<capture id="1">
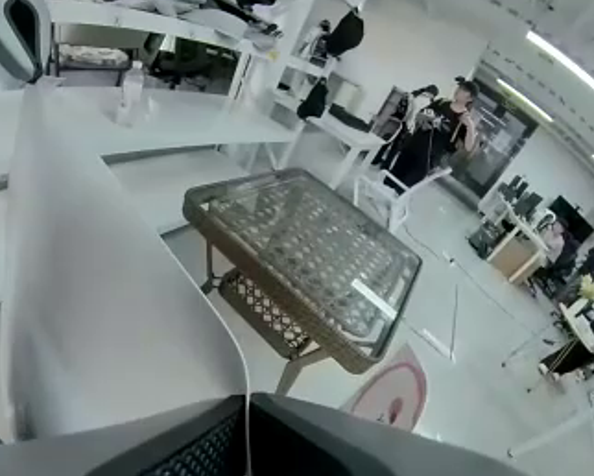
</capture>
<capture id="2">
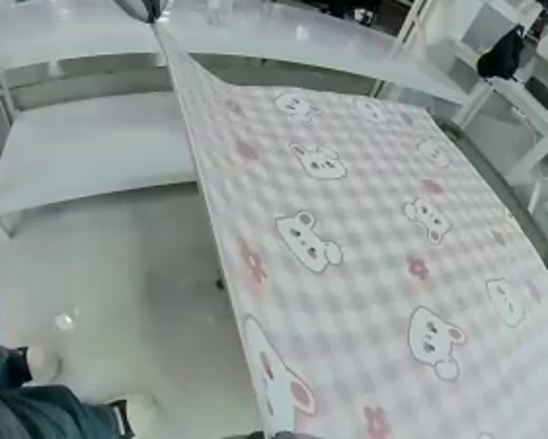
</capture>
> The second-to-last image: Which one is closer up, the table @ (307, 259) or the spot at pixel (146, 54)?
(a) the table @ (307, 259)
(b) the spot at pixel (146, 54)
(a) the table @ (307, 259)
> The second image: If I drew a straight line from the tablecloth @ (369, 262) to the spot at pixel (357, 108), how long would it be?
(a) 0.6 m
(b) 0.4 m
(b) 0.4 m
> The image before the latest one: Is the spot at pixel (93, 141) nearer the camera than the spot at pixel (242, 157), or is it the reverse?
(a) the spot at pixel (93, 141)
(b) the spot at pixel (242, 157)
(a) the spot at pixel (93, 141)
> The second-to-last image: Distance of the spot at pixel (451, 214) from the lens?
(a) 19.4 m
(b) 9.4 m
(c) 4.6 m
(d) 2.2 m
(c) 4.6 m
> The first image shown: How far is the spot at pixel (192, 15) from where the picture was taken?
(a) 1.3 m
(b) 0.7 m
(b) 0.7 m
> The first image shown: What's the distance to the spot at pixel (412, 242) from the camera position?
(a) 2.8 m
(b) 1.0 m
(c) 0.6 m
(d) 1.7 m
(a) 2.8 m
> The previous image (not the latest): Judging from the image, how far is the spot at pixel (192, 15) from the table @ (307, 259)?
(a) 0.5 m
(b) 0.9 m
(b) 0.9 m
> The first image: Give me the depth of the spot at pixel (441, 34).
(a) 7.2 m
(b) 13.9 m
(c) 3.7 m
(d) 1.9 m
(c) 3.7 m
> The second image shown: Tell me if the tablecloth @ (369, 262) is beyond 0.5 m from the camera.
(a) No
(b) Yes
(a) No
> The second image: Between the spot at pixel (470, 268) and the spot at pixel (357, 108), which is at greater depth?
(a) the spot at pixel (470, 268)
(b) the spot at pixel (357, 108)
(b) the spot at pixel (357, 108)
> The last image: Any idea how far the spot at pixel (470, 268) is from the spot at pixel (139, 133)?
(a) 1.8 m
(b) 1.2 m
(b) 1.2 m
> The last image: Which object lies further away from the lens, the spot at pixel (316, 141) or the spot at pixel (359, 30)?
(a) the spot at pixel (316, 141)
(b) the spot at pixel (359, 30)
(b) the spot at pixel (359, 30)
